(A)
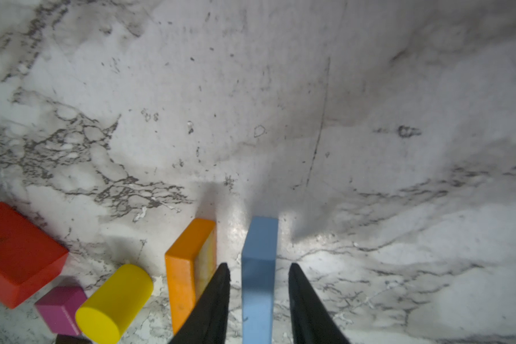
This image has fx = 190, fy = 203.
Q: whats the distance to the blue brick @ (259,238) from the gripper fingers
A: 1.9 cm
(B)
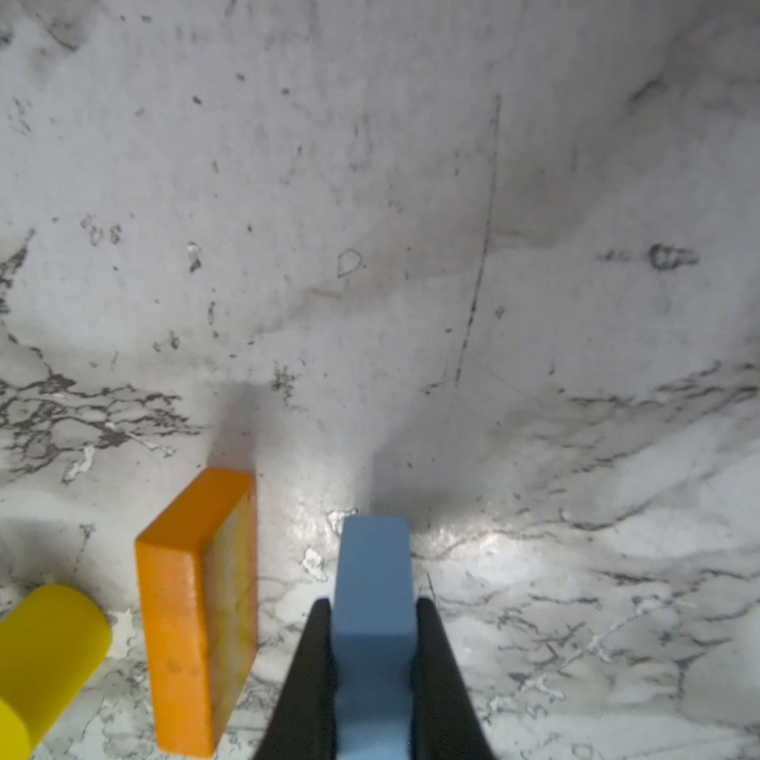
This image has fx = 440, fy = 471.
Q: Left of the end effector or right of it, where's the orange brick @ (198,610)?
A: left
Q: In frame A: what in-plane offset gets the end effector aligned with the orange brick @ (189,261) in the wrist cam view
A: 3.1 cm left, then 1.2 cm up
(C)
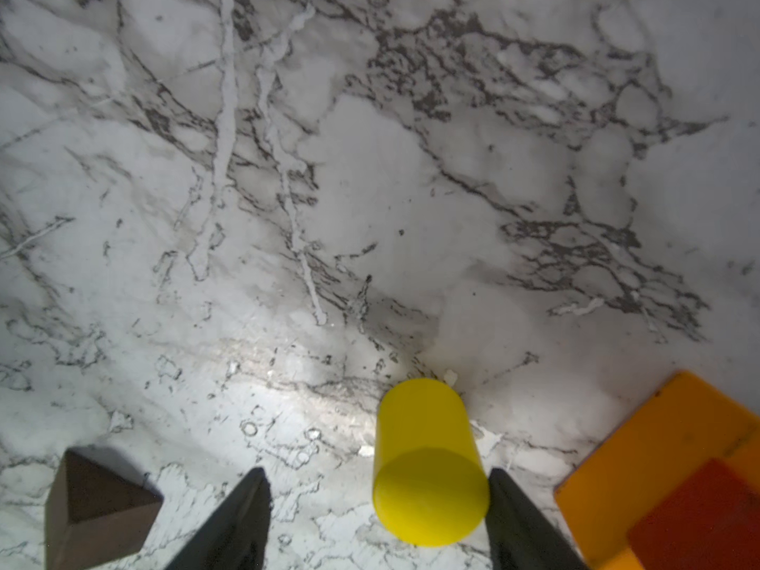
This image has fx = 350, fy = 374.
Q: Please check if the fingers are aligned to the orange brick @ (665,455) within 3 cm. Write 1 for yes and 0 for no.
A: 0
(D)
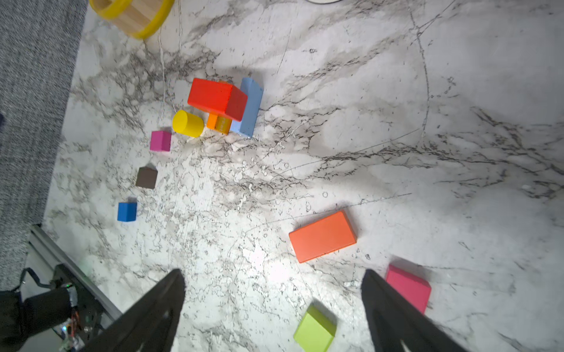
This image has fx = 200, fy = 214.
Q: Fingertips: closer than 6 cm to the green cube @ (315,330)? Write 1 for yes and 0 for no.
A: 0
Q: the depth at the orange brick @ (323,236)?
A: 19.0 cm
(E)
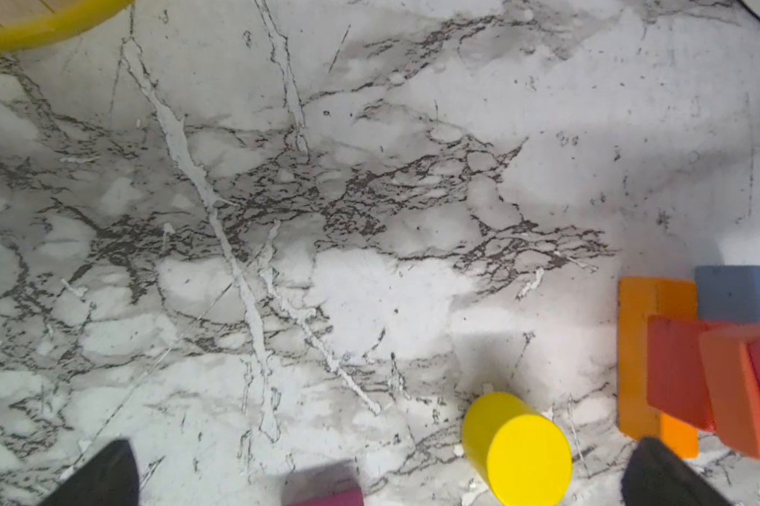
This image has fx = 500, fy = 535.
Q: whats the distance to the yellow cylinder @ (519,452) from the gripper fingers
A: 9.2 cm
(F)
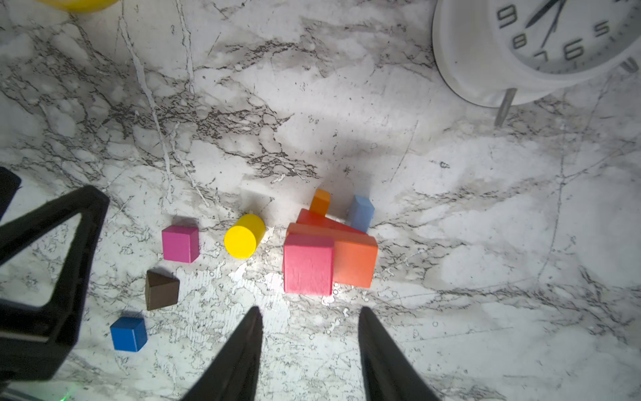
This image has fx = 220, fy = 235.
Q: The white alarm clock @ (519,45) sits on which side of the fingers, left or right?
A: right
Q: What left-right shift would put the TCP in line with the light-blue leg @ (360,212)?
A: 4.2 cm right
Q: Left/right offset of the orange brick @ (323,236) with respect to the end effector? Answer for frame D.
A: 4.9 cm right
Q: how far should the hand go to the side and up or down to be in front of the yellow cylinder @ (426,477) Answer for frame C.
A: 1.2 cm right, then 1.1 cm up
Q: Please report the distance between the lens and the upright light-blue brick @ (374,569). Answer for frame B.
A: 8.5 cm
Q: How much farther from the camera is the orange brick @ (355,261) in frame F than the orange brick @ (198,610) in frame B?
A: 5.2 cm
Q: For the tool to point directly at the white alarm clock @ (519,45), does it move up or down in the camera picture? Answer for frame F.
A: up
